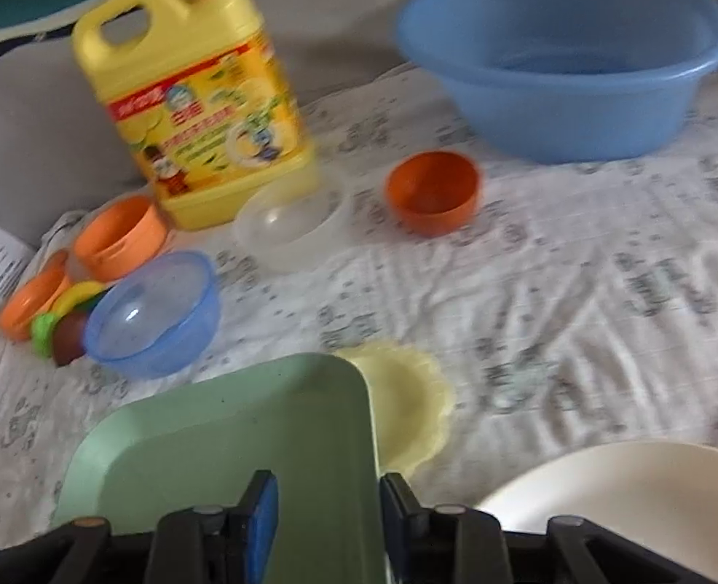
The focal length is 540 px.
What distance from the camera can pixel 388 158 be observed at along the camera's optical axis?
0.461 metres

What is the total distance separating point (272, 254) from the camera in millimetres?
365

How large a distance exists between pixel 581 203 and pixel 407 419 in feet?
0.648

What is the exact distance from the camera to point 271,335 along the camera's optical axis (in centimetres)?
35.1

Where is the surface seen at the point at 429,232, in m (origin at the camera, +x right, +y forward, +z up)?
(0.047, 0.363, 0.041)

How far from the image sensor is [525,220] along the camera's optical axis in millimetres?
355

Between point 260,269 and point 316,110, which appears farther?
point 316,110

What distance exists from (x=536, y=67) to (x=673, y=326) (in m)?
0.328

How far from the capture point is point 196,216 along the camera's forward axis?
47.7 centimetres

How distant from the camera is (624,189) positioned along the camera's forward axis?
34.6cm

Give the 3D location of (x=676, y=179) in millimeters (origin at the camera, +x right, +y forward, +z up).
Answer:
(229, 339, 87)

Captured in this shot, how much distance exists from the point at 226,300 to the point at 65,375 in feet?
0.514

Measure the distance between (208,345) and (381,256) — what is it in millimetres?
135

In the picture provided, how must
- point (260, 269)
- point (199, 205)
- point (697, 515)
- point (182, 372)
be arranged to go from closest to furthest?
point (697, 515) < point (182, 372) < point (260, 269) < point (199, 205)

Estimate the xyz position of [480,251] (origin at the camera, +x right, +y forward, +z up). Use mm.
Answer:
(80, 349, 28)

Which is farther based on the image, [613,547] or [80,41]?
[80,41]

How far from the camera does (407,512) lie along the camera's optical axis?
0.105 m

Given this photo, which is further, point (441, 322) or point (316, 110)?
point (316, 110)

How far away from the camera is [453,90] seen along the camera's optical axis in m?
0.389

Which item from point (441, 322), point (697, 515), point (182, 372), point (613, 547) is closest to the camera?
point (613, 547)

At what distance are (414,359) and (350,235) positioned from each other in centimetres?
13.7

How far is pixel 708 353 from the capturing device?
23.9 cm

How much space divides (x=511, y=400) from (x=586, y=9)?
411 millimetres
